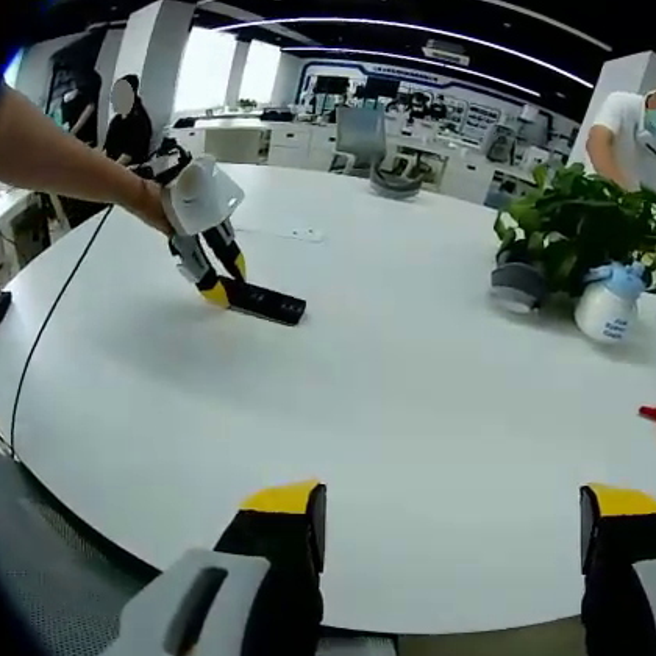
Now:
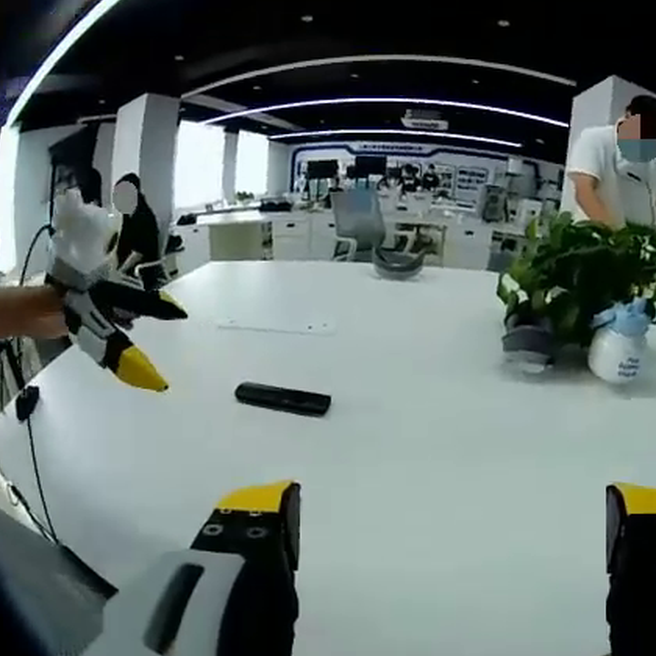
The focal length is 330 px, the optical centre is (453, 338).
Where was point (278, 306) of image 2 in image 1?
[266, 211]
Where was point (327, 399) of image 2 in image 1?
[302, 304]
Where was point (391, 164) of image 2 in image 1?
[403, 90]
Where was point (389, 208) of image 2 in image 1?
[394, 131]
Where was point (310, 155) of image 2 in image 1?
[321, 70]
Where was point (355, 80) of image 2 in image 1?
[382, 3]
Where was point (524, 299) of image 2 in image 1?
[521, 237]
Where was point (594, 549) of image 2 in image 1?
[558, 504]
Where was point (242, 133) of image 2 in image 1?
[255, 42]
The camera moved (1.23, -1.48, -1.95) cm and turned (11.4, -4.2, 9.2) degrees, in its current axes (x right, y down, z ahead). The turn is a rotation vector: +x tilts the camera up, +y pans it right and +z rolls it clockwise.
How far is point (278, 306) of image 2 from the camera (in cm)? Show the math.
Same point in image 1: (266, 211)
Lens distortion: too large to triangulate
Estimated depth ≈ 73.2 cm
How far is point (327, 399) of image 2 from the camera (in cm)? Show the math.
Same point in image 1: (302, 304)
Lens distortion: too large to triangulate
Estimated depth ≈ 42.3 cm
